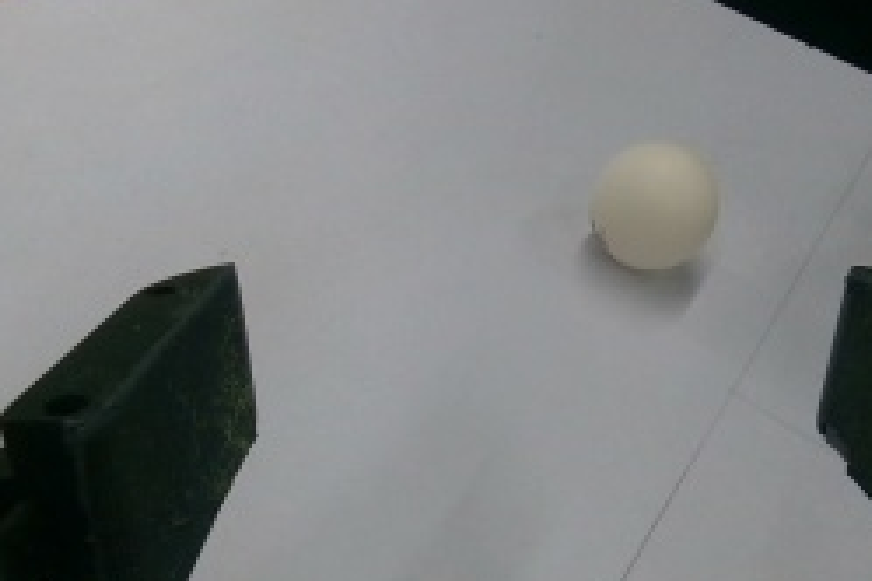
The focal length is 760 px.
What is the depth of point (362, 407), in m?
0.197
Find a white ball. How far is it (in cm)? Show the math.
Location: (653, 211)
Endpoints: (654, 141), (654, 267)
Span in pixels = 267 - 141 = 126 px
Real span ≈ 3.8 cm
Depth = focal length · real span / span in pixels = 760 · 3.8 / 126 = 22.9 cm
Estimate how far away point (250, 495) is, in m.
0.176
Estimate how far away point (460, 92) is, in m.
0.301
